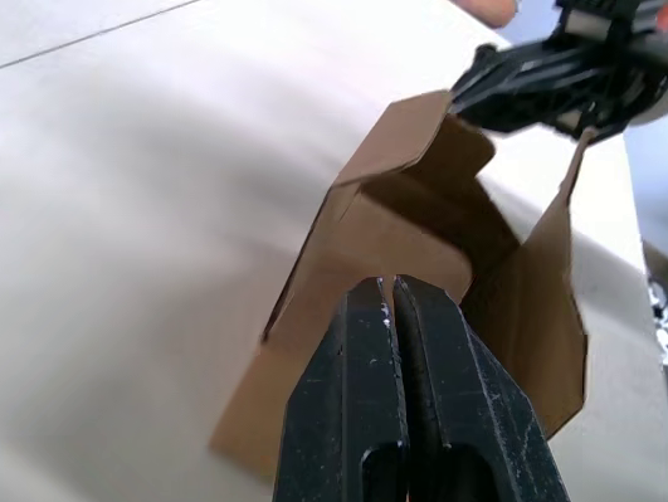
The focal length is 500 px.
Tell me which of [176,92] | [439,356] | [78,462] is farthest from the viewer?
[176,92]

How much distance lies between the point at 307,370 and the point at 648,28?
18.9cm

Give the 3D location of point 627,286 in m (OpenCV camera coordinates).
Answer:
(0.196, 0.024, 0.327)

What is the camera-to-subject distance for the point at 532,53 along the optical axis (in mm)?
185

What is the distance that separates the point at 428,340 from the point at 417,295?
0.039 ft

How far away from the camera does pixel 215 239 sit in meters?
0.190

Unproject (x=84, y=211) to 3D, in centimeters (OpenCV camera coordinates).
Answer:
(-8.7, -1.4, 17.3)

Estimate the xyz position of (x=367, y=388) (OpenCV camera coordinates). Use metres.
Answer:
(0.004, 0.017, 0.062)

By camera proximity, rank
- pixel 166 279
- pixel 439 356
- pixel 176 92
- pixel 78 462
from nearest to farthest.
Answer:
pixel 439 356 → pixel 78 462 → pixel 166 279 → pixel 176 92

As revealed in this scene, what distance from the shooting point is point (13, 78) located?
19.6 centimetres

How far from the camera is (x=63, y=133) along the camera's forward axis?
190 mm

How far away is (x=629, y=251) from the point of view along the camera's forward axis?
0.366m

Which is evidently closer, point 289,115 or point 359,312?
point 359,312

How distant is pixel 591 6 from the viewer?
0.180 metres

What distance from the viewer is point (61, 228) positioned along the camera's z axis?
0.541ft

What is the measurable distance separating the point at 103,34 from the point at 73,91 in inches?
1.99

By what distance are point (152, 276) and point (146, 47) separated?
0.457ft

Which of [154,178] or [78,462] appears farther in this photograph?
[154,178]

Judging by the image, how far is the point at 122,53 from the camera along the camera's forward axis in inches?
9.28

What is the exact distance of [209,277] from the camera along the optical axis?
0.587 ft

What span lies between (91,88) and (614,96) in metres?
0.215

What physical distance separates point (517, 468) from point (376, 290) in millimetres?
36
